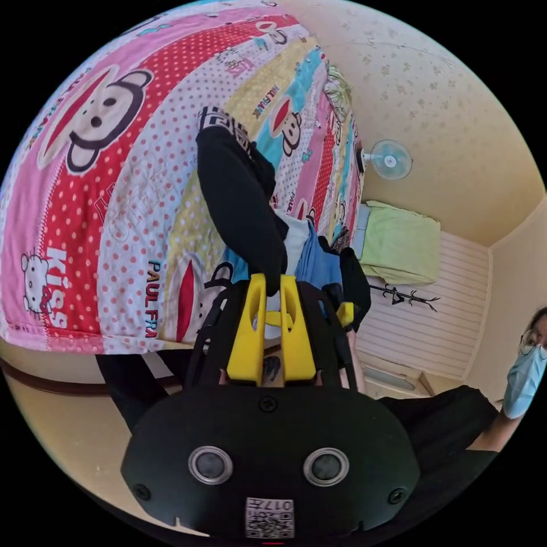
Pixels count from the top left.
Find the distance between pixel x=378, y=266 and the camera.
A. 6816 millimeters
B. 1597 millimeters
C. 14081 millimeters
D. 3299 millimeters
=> B
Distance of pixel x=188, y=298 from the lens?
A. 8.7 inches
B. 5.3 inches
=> A
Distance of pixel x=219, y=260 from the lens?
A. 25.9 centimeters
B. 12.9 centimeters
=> A
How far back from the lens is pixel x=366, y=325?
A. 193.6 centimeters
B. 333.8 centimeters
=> A
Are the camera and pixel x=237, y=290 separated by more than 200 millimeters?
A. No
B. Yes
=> A
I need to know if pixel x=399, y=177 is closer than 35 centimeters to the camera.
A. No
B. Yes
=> A
